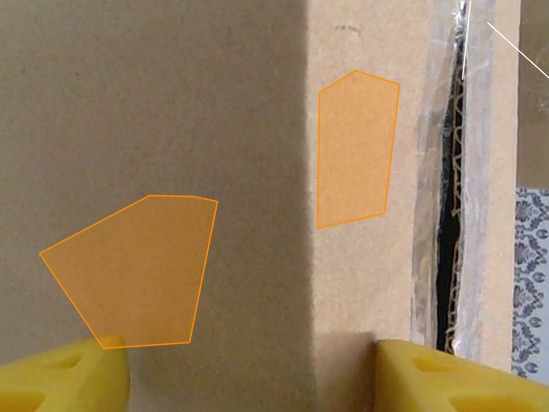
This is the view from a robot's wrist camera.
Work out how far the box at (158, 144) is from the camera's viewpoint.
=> approx. 3.3 inches
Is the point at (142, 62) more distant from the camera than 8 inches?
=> no
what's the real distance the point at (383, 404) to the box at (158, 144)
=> approx. 2.2 inches
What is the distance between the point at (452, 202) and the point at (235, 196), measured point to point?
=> approx. 2.5 inches
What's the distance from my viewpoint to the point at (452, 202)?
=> approx. 4.7 inches
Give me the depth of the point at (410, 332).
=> approx. 4.2 inches
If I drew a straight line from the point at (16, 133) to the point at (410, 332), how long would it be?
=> approx. 3.6 inches
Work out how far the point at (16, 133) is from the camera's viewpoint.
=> approx. 4.2 inches
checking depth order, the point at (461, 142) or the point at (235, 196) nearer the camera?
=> the point at (235, 196)
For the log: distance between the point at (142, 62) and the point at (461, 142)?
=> approx. 2.9 inches
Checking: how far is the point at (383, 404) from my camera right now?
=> approx. 3.4 inches
